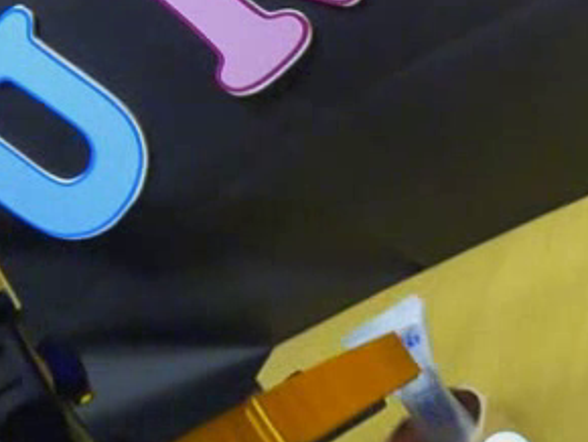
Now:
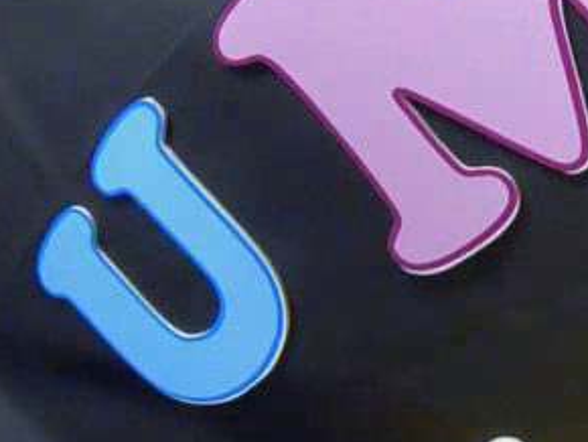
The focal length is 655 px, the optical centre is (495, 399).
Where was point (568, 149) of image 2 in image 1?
out of view
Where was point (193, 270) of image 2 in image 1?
[68, 128]
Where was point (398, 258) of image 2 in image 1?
[225, 86]
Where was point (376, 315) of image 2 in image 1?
[214, 134]
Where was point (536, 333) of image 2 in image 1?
[340, 133]
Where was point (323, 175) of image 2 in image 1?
[161, 36]
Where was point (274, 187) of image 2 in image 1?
[125, 52]
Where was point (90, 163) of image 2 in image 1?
out of view
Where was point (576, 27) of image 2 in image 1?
out of view
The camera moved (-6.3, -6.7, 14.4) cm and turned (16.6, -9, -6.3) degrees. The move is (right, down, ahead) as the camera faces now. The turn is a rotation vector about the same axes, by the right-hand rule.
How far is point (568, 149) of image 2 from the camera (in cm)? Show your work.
Match in image 1: out of view, so can't triangulate
Depth ≈ 41.2 cm
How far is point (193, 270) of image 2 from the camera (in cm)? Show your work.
Match in image 1: (68, 128)
Lens distortion: too large to triangulate
Depth ≈ 58.0 cm
